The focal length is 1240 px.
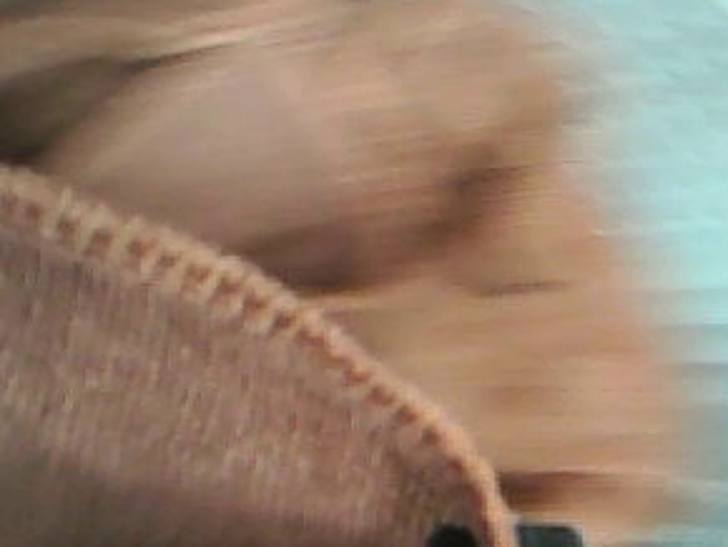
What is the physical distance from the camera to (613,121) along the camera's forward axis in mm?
225

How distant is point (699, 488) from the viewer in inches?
10.05

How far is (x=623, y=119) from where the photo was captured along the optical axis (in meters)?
0.222

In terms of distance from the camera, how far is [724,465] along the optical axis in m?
0.252

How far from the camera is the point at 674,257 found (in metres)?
0.254
